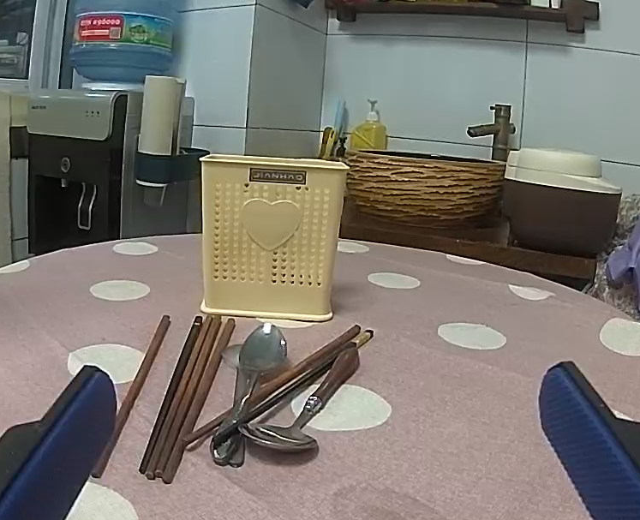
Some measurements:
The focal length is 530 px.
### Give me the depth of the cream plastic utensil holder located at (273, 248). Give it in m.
About 0.507 meters from the camera.

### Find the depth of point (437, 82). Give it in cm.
I'd say 137.7 centimeters.

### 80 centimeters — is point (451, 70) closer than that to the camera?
No

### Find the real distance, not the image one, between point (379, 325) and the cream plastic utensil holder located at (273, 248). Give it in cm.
Best guess: 13.1 centimeters.

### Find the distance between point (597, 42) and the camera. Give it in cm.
Somewhere near 116.8 centimeters.

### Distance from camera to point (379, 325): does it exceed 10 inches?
Yes

